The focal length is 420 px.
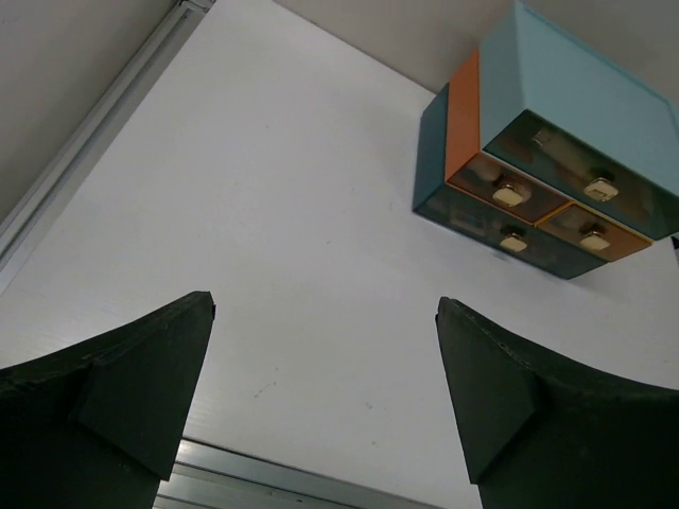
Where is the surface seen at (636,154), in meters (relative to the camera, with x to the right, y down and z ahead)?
(0.377, -0.133, 0.524)

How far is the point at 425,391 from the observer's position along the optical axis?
521 mm

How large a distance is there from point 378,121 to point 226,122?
10.36 inches

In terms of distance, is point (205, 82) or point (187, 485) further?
point (205, 82)

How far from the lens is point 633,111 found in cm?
58.6

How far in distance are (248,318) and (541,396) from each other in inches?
16.55

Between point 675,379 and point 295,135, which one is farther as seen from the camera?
point 675,379

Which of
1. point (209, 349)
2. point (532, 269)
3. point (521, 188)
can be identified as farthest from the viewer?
point (532, 269)

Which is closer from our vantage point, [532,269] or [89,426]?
[89,426]

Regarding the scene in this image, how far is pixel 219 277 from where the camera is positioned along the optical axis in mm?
475

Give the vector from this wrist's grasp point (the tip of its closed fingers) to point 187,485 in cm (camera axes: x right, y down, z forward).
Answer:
(-13.4, 19.2, 23.1)

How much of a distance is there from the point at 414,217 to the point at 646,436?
1.985 ft

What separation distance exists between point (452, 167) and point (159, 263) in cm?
39.3

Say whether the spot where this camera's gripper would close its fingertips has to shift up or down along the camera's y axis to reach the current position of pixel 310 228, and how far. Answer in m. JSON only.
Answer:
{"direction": "up", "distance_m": 0.056}

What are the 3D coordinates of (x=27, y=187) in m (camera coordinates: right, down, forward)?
(-0.337, -0.077, 0.445)

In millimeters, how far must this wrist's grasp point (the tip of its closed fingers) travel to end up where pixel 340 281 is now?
390

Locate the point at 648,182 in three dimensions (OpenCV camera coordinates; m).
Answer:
(0.388, -0.095, 0.517)

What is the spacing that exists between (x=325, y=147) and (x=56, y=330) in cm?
41.7

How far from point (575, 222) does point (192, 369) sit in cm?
61.5

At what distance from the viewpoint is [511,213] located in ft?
1.999

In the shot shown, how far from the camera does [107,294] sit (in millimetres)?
420

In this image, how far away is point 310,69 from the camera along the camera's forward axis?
2.283ft

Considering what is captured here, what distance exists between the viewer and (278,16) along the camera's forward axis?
28.40 inches

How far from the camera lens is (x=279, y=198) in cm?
55.6

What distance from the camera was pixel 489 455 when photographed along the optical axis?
97 millimetres

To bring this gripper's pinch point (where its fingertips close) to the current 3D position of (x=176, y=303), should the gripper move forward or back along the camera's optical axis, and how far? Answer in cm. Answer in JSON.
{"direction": "back", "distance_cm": 2.0}

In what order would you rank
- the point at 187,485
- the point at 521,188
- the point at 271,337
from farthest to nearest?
the point at 521,188 > the point at 271,337 > the point at 187,485
